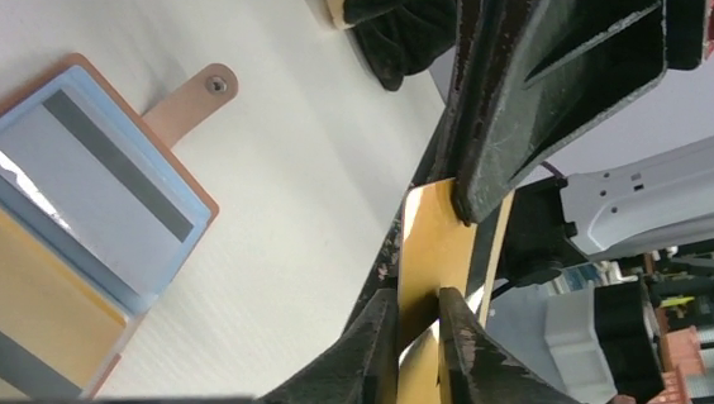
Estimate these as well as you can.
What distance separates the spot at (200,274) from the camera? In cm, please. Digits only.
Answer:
30.5
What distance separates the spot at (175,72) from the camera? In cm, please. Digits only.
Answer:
33.0
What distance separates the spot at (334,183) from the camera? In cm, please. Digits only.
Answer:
44.1
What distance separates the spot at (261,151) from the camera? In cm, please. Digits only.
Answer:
37.5
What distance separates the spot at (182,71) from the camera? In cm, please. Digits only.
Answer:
33.4
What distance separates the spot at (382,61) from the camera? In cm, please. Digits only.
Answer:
53.7
